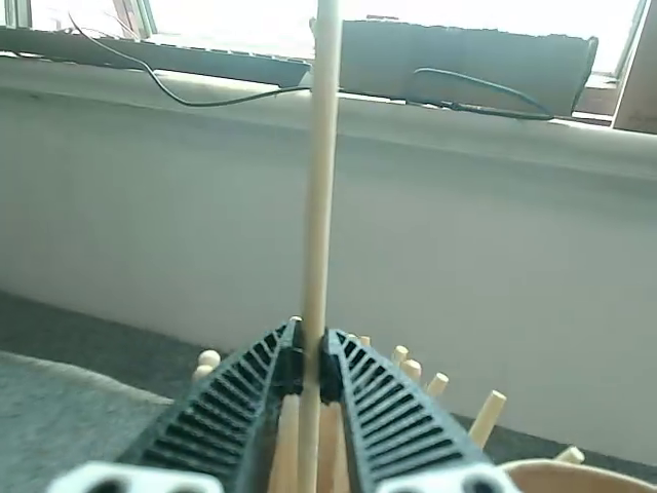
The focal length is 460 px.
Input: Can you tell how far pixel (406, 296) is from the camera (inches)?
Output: 16 inches.
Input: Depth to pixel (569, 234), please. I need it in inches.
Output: 14 inches.
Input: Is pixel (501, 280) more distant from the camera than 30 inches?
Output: No.
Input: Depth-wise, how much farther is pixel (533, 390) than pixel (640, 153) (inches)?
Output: 4 inches.
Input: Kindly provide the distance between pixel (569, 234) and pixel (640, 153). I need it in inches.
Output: 3 inches.
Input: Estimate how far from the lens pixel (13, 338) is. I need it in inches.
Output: 19 inches.
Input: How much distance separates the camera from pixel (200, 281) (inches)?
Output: 19 inches.
